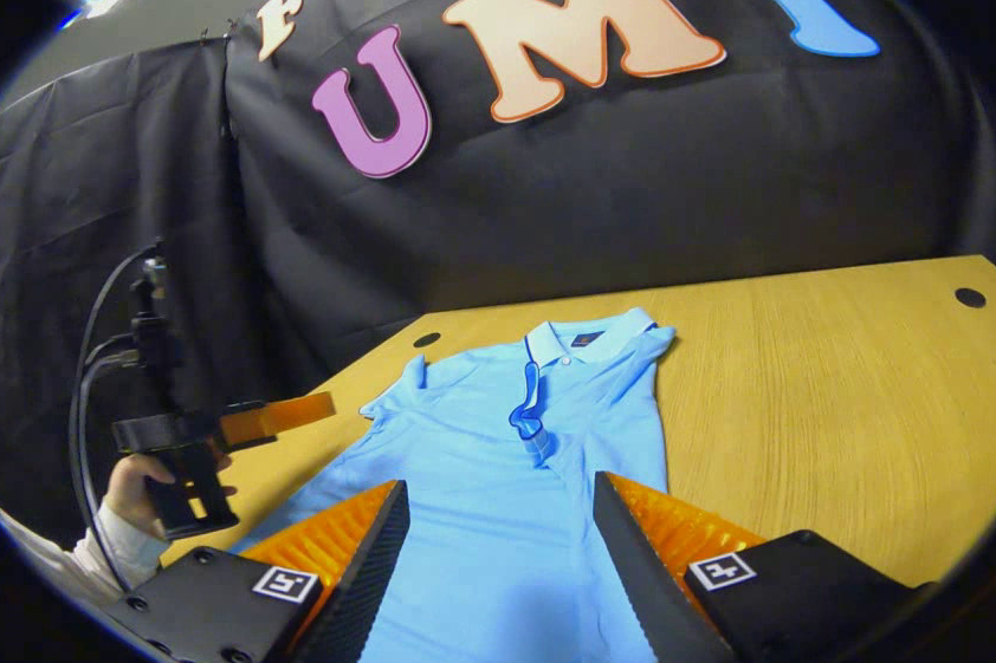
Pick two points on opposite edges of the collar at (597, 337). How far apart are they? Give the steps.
Physical size ≈ 15.5 cm
Edges: (527, 349), (649, 329)
Apparent size = √((649 − 527)² + (349 − 329)²) = 124 px
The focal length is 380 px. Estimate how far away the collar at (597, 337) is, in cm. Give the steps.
Depth = focal length × physical size ÷ apparent size = 380 × 15.5 ÷ 124 = 47.5 cm
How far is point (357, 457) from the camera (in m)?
0.37
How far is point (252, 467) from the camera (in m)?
0.41
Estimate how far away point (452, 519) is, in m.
0.25
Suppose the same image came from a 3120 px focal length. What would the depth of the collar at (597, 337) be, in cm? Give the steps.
Depth = focal length × physical size ÷ apparent size = 3120 × 15.5 ÷ 124 = 390.0 cm
